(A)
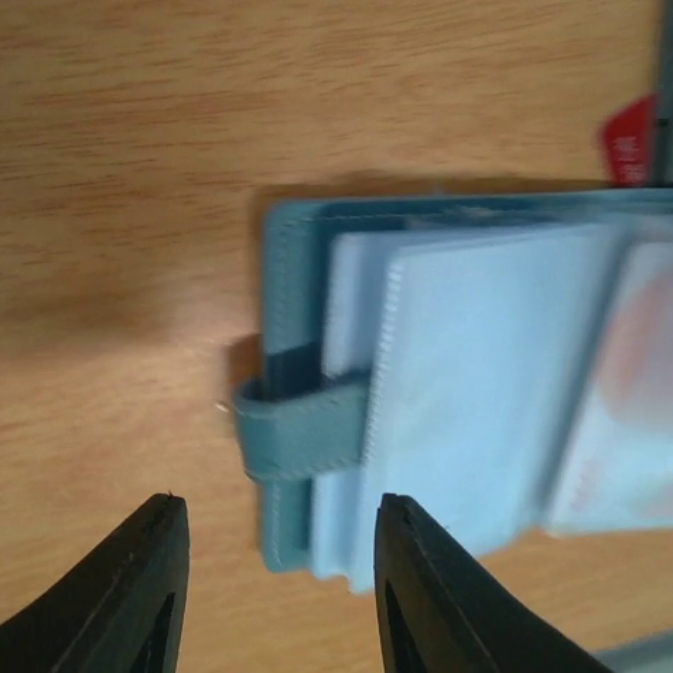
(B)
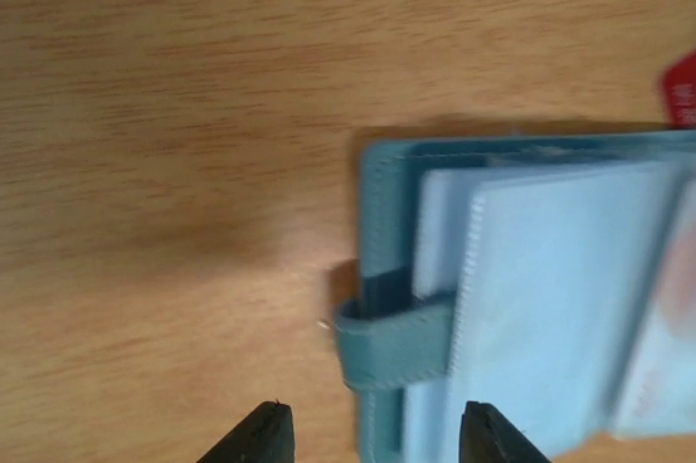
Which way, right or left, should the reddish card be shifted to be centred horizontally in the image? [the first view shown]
Left
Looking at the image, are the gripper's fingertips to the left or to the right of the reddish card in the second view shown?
Left
